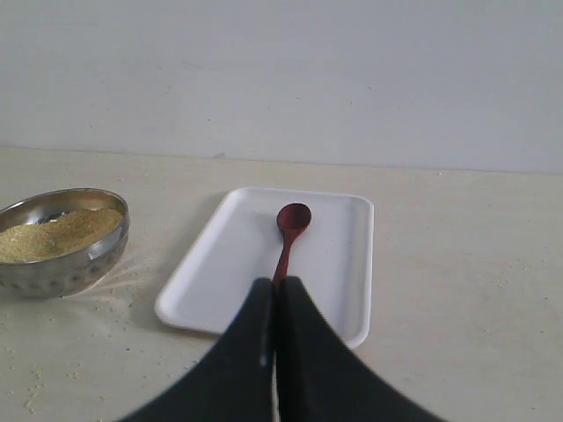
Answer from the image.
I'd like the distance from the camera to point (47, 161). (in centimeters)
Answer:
72 cm
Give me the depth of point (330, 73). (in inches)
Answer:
25 in
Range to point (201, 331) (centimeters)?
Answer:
39 cm
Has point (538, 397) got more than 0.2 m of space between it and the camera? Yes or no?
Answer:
Yes
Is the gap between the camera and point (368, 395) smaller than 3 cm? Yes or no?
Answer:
No
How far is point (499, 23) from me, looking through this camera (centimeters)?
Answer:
55 cm
